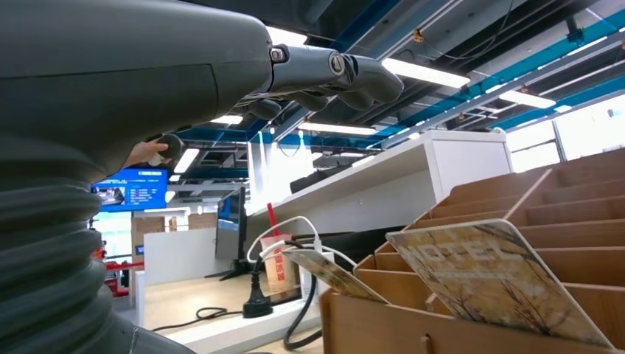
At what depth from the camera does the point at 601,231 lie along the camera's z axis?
0.135 meters
